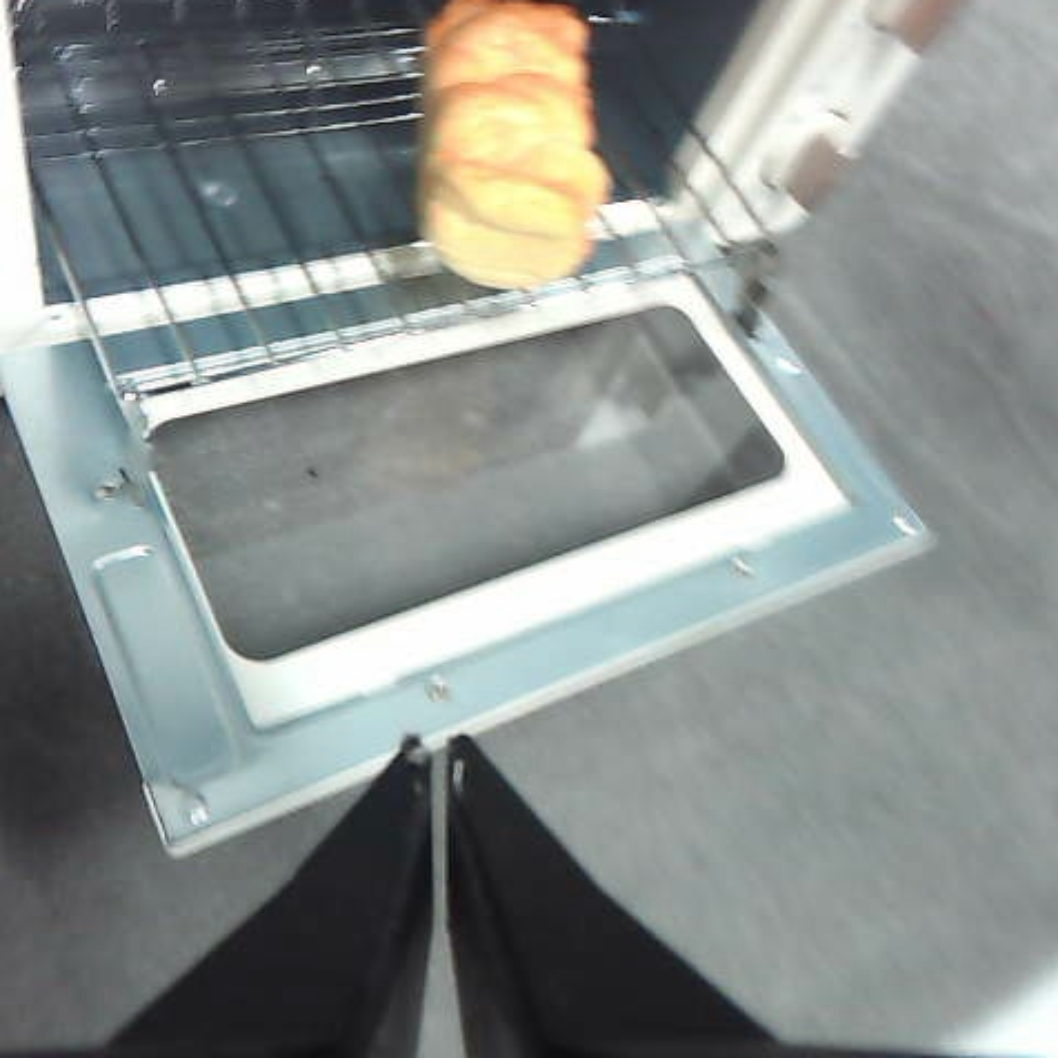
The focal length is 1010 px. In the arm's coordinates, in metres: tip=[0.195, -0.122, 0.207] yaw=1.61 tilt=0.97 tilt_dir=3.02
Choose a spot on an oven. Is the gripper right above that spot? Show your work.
Oven: pixel (372, 501)
Going straight down, the gripper lands at: (291, 989)
Offset right in the image: about 0.016 m
Offset up in the image: about 0.164 m
Image right, in the arm's axes = (cos(yaw), sin(yaw)) = (cos(1.61), sin(1.61)) = (-0.039, 0.999)
Image up, in the arm's axes = (-sin(yaw), cos(yaw)) = (-0.999, -0.039)
Move = offset right * image right + offset up * image up = 0.016 * (-0.039, 0.999) + 0.164 * (-0.999, -0.039) = (-0.164, 0.010) m
New position = tip + move = (0.195, -0.122) + (-0.164, 0.010) = (0.031, -0.112) m
Distance to move = sqrt((-0.164)^2 + 0.010^2) = 0.164 m
Lined up (within 0.02 m)? 0.164 >= 0.02, so no
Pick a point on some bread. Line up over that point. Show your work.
Bread: pixel (516, 185)
Going straight down, the gripper lands at: (291, 989)
Offset right in the image: about 0.044 m
Offset up in the image: about 0.218 m
Image right, in the arm's axes = (cos(yaw), sin(yaw)) = (cos(1.61), sin(1.61)) = (-0.039, 0.999)
Image up, in the arm's axes = (-sin(yaw), cos(yaw)) = (-0.999, -0.039)
Move = offset right * image right + offset up * image up = 0.044 * (-0.039, 0.999) + 0.218 * (-0.999, -0.039) = (-0.219, 0.035) m
New position = tip + move = (0.195, -0.122) + (-0.219, 0.035) = (-0.024, -0.087) m
Distance to move = sqrt((-0.219)^2 + 0.035^2) = 0.222 m
Lined up to begin with (within 0.02 m)? 0.222 >= 0.02, so no
